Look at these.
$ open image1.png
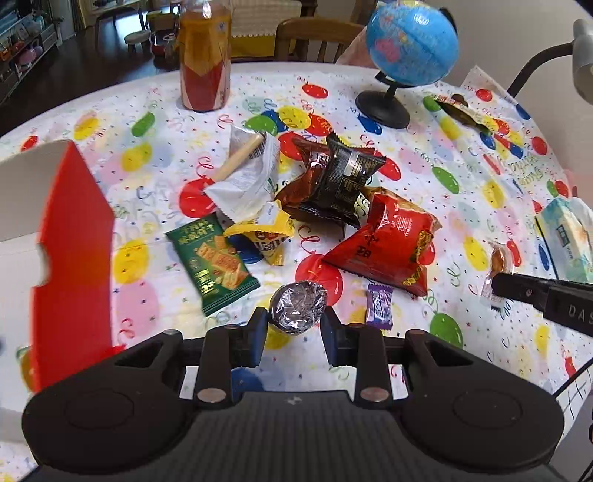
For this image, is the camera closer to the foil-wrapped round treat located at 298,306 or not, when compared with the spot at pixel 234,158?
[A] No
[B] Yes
B
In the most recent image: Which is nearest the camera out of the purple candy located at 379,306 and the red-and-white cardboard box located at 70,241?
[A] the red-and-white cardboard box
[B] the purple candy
A
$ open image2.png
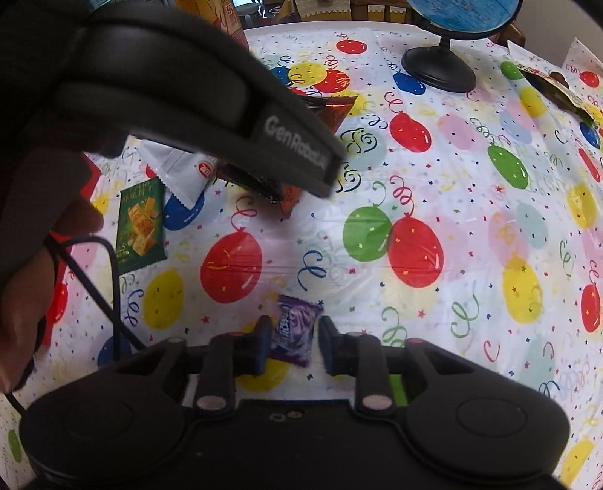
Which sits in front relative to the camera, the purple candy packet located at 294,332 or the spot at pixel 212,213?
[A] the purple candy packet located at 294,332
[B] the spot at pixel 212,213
A
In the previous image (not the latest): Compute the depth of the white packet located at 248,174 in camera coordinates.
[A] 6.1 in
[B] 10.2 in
B
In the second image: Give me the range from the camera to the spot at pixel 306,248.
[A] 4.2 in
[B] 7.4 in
B
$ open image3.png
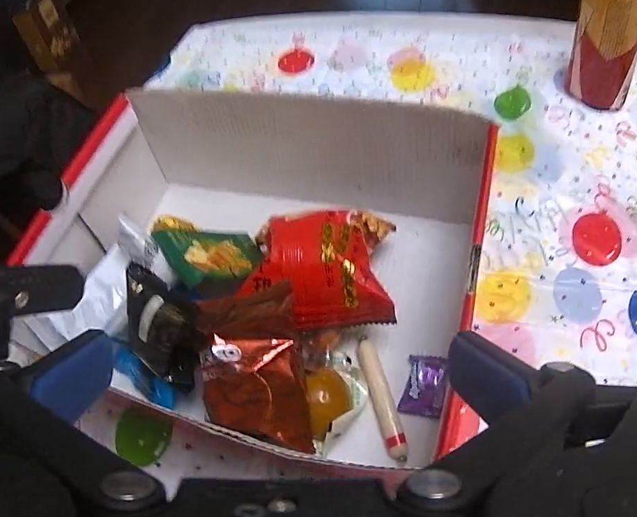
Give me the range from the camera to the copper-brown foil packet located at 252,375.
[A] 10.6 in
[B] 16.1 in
A
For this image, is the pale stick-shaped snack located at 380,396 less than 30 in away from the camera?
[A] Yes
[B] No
A
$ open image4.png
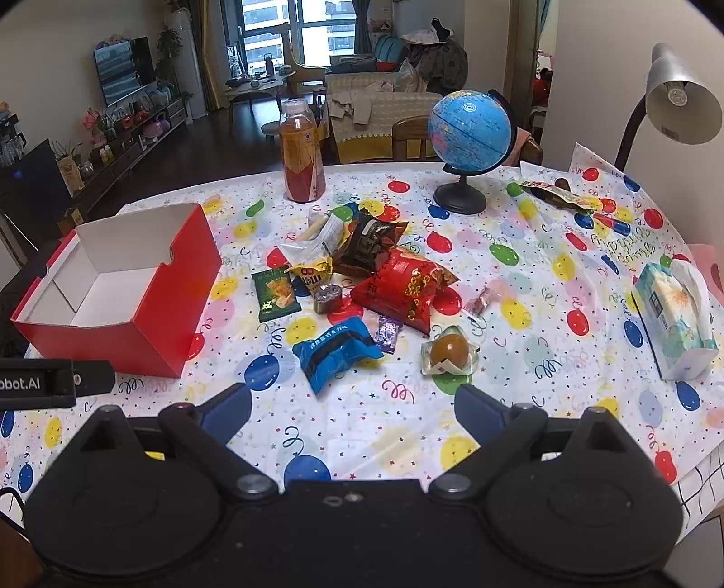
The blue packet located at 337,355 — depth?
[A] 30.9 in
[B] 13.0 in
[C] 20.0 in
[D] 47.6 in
B
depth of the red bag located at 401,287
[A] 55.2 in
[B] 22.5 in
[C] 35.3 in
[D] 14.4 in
D
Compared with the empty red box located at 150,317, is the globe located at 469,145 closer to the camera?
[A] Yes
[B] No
B
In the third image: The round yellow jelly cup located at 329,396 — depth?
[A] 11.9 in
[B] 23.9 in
A
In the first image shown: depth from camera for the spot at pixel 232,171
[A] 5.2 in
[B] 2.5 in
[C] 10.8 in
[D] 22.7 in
C
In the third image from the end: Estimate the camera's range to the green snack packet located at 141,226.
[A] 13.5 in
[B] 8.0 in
B
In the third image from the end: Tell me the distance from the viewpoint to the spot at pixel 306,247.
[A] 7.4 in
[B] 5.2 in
A
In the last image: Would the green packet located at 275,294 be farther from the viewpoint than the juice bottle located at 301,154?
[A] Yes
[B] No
B
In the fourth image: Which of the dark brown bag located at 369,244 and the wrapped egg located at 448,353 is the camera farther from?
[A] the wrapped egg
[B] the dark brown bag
B
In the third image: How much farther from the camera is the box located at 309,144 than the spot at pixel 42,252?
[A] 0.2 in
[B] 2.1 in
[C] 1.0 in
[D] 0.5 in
B
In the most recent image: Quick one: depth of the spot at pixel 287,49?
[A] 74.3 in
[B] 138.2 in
B
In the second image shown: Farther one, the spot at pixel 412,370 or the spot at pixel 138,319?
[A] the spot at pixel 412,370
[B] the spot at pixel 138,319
B
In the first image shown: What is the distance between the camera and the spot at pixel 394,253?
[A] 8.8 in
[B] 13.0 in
A
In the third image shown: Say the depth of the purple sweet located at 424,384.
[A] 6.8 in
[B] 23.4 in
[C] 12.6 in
C
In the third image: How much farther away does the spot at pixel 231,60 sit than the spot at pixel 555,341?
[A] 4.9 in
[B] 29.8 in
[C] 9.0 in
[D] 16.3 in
C
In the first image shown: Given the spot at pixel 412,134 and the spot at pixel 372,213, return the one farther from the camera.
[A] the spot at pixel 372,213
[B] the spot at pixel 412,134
B
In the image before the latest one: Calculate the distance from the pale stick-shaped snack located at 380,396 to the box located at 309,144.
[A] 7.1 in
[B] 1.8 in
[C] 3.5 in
A
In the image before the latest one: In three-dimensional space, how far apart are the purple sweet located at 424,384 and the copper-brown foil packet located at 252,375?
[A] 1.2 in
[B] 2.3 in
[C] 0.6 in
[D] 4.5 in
D
